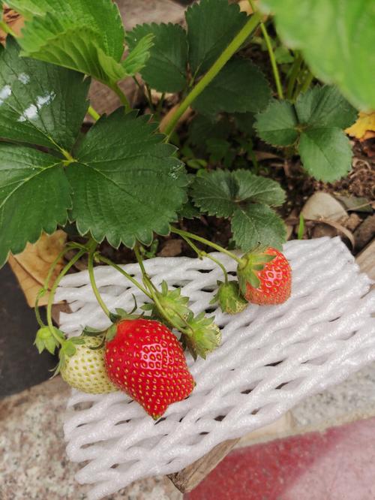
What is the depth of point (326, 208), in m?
0.23
